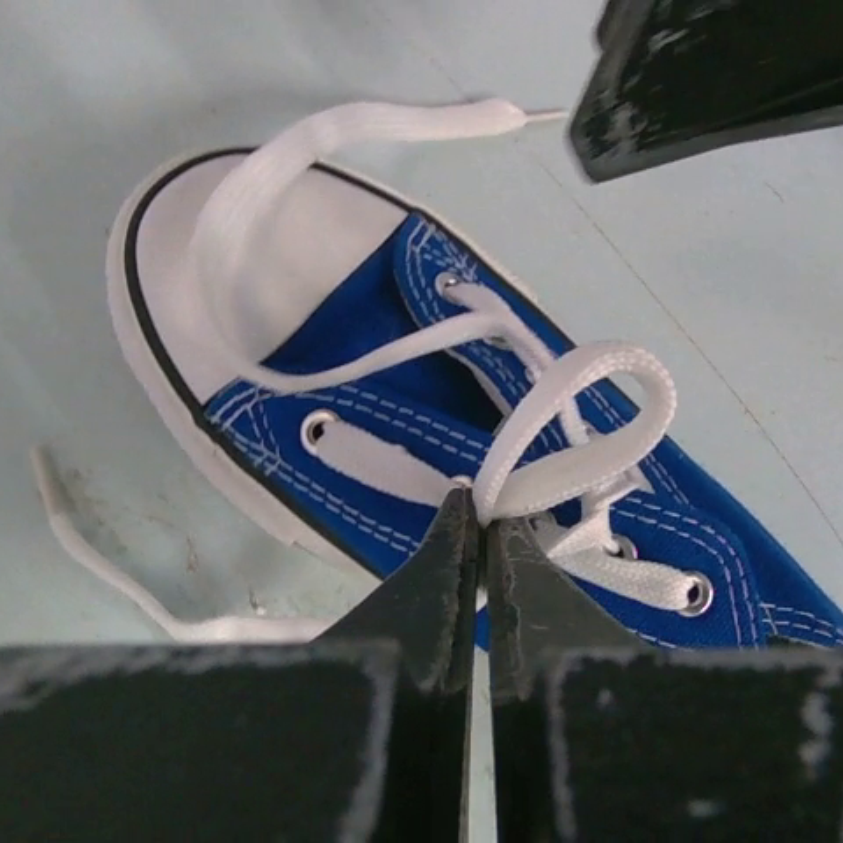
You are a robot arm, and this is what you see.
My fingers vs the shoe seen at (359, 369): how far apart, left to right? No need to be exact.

It's 3 cm to the left.

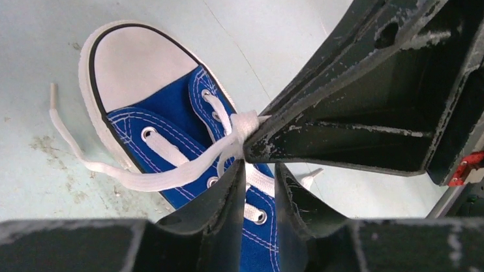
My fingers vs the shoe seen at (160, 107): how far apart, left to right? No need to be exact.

It's 6 cm to the left.

